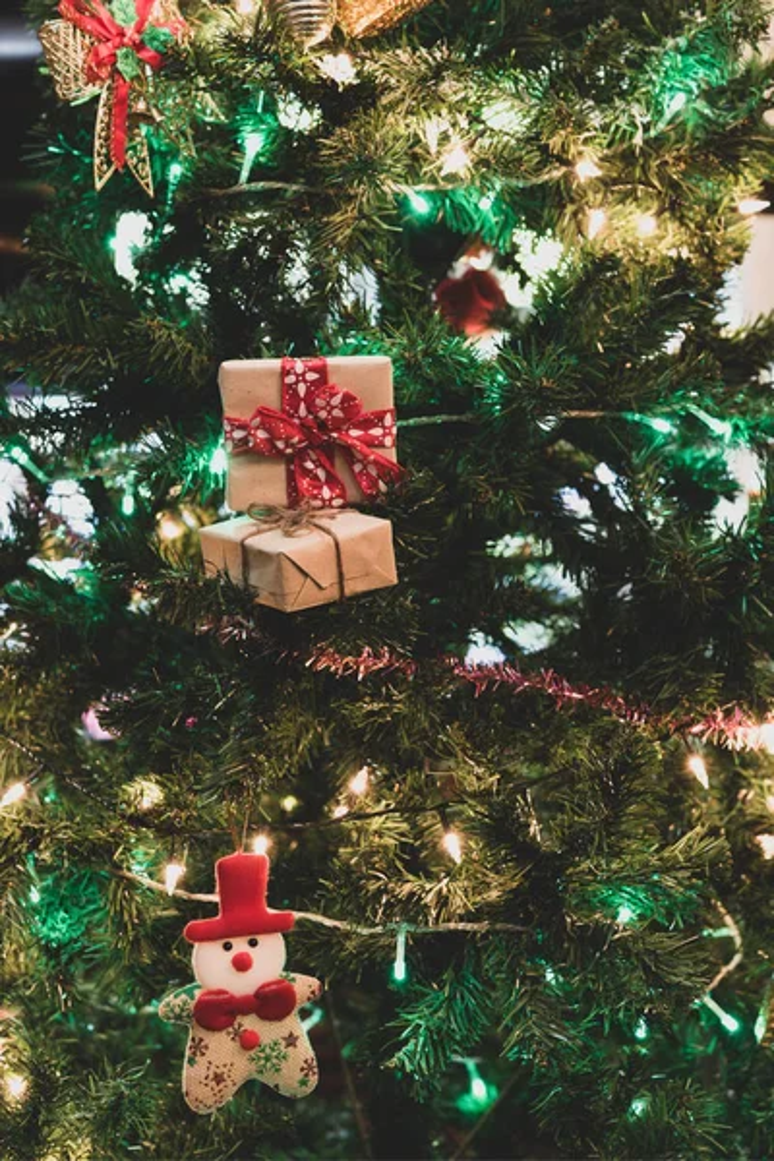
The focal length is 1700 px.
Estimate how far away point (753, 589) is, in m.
0.899
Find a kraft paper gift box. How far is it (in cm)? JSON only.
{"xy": [302, 558], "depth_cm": 81.9}
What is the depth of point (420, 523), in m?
0.888
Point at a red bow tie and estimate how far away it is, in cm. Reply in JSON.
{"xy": [250, 1005], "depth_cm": 81.8}
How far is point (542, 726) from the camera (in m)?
0.929
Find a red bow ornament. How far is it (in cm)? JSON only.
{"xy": [320, 436], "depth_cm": 85.8}
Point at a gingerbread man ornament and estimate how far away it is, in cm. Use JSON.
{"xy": [242, 995], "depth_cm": 81.8}
